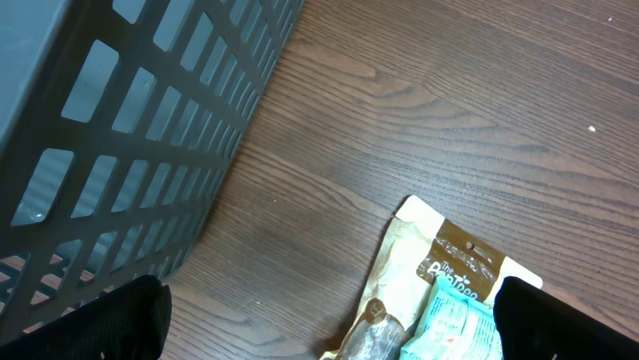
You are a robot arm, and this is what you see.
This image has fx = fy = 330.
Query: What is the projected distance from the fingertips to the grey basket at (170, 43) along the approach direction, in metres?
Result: 0.084m
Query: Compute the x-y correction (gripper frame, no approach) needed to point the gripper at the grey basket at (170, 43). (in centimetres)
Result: left by 6.7cm, up by 6.4cm
